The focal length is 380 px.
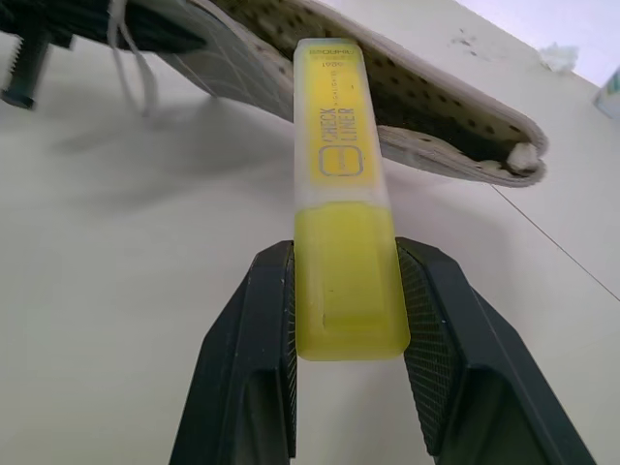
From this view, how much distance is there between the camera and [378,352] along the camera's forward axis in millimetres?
80

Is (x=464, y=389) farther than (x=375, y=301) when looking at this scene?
No

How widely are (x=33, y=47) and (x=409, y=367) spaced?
8.17 inches

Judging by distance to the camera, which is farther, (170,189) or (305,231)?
(170,189)

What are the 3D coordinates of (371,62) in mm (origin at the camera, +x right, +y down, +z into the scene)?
(28, -70, 157)

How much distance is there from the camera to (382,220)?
9.7 centimetres

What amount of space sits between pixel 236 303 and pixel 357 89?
0.09m

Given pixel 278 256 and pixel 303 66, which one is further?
pixel 303 66

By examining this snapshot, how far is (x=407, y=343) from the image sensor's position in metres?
0.08

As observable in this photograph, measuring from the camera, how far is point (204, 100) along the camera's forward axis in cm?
26.4

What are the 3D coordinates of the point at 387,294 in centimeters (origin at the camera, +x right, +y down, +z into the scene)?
(1.9, 1.4, 8.4)

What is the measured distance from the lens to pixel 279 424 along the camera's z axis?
0.206ft

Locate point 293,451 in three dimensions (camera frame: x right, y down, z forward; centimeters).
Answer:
(-0.2, 3.9, 6.7)

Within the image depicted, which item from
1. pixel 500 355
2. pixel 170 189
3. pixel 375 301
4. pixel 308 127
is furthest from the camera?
pixel 170 189

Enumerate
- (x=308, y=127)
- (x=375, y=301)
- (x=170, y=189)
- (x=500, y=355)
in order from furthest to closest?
(x=170, y=189)
(x=308, y=127)
(x=375, y=301)
(x=500, y=355)

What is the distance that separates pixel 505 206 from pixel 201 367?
272 mm

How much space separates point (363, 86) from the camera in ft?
0.43

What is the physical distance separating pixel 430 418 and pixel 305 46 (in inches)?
5.20

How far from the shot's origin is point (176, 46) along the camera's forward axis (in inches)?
7.12

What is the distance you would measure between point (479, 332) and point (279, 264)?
0.04 meters

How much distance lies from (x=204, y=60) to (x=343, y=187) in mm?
131

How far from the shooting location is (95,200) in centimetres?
18.7

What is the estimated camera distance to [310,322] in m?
0.08
